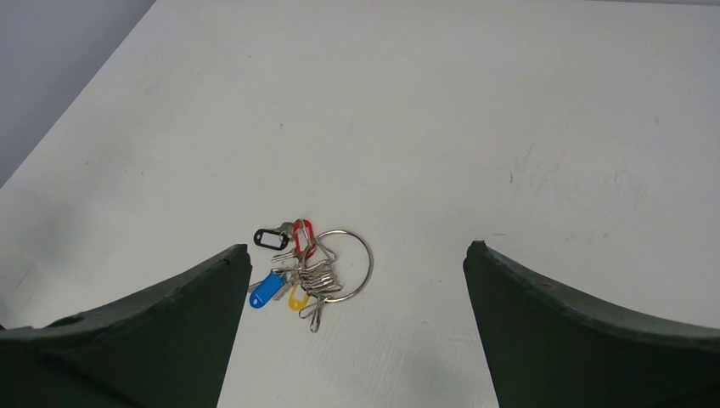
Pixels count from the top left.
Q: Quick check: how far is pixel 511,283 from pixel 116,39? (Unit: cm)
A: roughly 97 centimetres
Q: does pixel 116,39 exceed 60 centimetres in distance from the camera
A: Yep.
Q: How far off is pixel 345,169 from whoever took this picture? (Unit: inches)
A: 18 inches.
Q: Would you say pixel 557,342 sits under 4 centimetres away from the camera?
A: Nope.
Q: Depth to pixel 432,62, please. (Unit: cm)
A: 50 centimetres from the camera.
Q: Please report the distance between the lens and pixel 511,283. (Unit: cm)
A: I'd estimate 10 centimetres.
